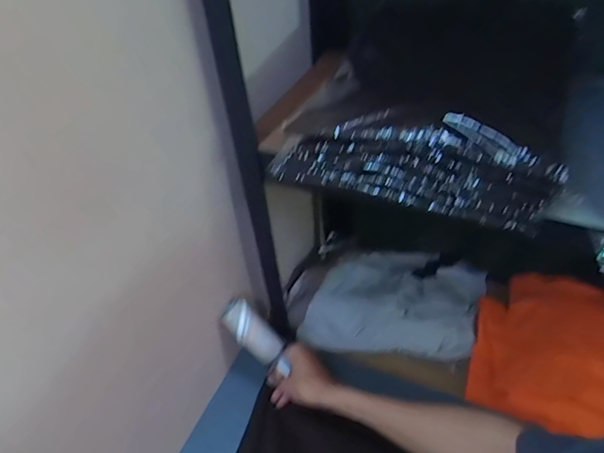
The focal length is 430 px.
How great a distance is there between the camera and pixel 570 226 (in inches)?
15.33

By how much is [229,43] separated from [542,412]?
27.13 inches

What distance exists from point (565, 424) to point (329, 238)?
0.570m

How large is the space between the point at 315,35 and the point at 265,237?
36.9 centimetres

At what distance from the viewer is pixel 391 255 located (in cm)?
98.6

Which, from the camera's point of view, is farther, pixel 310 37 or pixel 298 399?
pixel 310 37

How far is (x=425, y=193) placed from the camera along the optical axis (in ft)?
1.381

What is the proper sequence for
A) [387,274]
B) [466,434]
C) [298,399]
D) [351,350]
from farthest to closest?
[387,274] → [351,350] → [298,399] → [466,434]

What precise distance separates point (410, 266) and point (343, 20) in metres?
0.531

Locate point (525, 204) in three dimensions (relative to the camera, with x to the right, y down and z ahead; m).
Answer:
(0.197, -0.019, 0.379)

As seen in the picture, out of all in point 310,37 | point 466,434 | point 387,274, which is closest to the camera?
point 466,434

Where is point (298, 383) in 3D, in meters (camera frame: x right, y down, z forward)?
(-0.005, 0.237, 0.649)

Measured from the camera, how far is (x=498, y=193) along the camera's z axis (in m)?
0.383

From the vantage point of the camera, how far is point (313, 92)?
58.8 centimetres

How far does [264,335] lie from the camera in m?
0.667

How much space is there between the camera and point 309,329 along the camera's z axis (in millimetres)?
857

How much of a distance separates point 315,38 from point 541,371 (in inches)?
26.10

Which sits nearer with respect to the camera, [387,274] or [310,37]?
[310,37]

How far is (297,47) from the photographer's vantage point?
74.8 centimetres

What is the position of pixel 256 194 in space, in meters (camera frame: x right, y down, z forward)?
(-0.063, -0.045, 0.598)

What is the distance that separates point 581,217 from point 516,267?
0.576 m

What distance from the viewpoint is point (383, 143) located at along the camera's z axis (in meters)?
0.397

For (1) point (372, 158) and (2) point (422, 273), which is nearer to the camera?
(1) point (372, 158)
